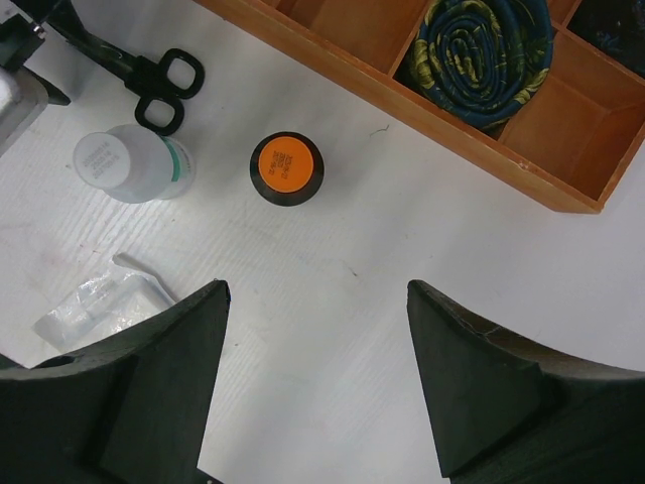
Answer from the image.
forward fingertip travel left to the small white bottle at (x=137, y=165): 3.0 inches.
the small white bottle at (x=137, y=165) left-right relation to gripper: Left.
